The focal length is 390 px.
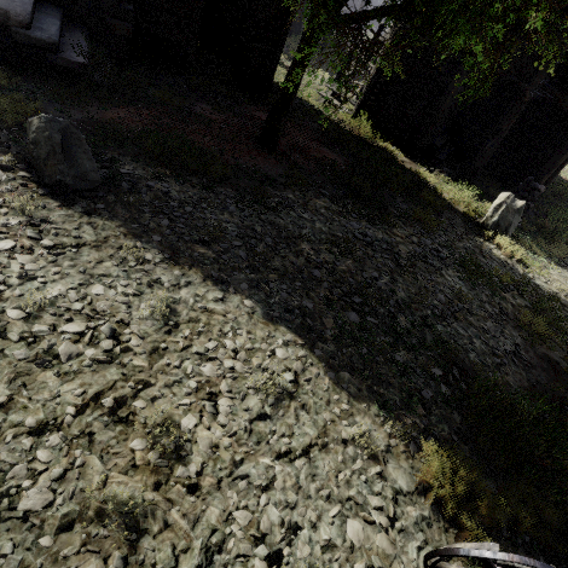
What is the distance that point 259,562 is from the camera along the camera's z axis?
3217mm

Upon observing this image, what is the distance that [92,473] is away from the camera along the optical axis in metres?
3.26

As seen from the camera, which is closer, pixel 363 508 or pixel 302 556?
pixel 302 556

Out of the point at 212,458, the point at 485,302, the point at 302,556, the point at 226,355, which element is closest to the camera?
the point at 302,556

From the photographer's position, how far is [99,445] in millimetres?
3448

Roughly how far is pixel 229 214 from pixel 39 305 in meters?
3.71

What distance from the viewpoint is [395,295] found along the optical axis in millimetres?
7395

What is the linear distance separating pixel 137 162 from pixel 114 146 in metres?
0.58

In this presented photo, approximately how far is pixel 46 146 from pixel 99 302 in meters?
2.63

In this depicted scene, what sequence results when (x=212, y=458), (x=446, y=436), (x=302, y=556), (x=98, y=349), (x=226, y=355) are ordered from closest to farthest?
1. (x=302, y=556)
2. (x=212, y=458)
3. (x=98, y=349)
4. (x=226, y=355)
5. (x=446, y=436)

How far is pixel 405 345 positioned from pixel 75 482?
4.86 m

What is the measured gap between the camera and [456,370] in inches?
247

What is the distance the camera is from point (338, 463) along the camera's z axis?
4.23 m

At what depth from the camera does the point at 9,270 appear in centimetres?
449

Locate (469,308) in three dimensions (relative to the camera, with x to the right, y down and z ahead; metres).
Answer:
(3.92, 0.52, 8.07)

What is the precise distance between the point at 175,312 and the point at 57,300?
1.31m

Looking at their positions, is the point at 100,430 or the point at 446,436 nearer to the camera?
the point at 100,430

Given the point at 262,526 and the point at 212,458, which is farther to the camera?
the point at 212,458

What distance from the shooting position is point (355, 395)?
200 inches

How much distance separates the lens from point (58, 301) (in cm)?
442

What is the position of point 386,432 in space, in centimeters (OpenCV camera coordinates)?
(129, 187, 483)

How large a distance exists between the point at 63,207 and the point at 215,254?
88.2 inches

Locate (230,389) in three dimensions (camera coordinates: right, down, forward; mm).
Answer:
(-604, 1198, 4376)
